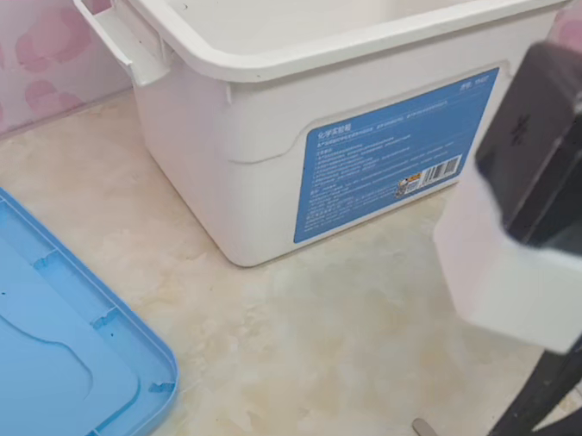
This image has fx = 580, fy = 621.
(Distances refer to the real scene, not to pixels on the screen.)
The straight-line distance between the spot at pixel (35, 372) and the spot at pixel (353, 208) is 26.0 cm.
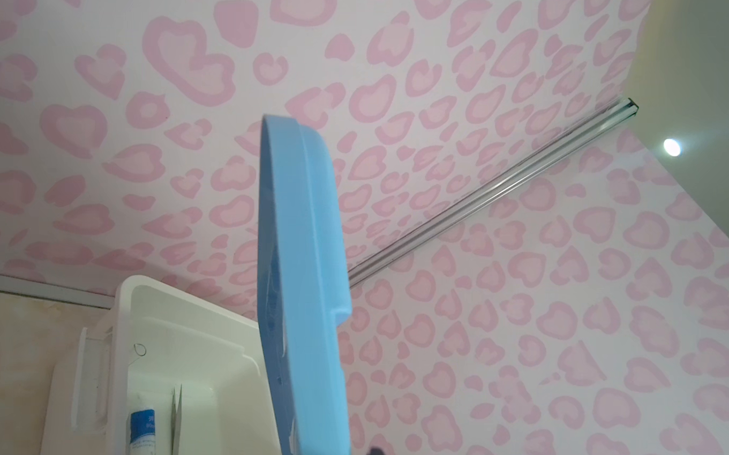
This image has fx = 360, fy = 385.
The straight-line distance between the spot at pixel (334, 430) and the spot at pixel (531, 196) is 84.7 cm.
